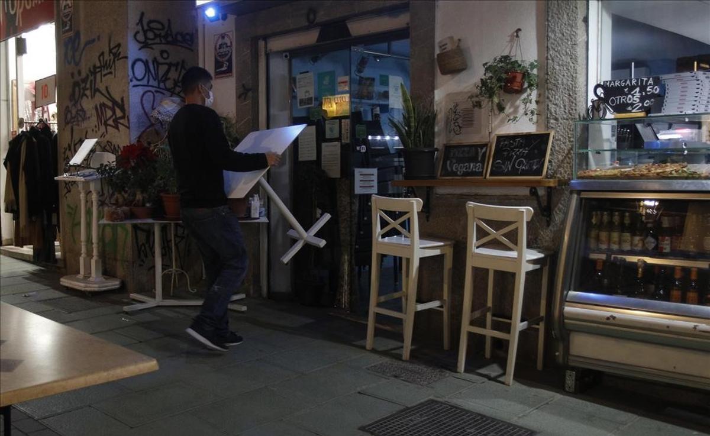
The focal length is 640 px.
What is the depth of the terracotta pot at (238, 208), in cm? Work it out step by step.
Opposite edges: (228, 205), (248, 205)
Real size ≈ 13.8 cm
Size in the image = 248 - 228 = 20 px
Distance from the camera = focal length * real size / size in the image = 640 * 13.8 / 20 = 441.6 cm
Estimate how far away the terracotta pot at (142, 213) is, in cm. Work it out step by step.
Opposite edges: (131, 212), (152, 212)
Real size ≈ 18.0 cm
Size in the image = 152 - 131 = 21 px
Distance from the camera = focal length * real size / size in the image = 640 * 18.0 / 21 = 548.6 cm
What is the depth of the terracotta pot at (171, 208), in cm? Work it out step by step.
Opposite edges: (169, 193), (173, 220)
Real size ≈ 22.6 cm
Size in the image = sqrt((173 - 169)^2 + (220 - 193)^2) = 27 px
Distance from the camera = focal length * real size / size in the image = 640 * 22.6 / 27 = 535.7 cm
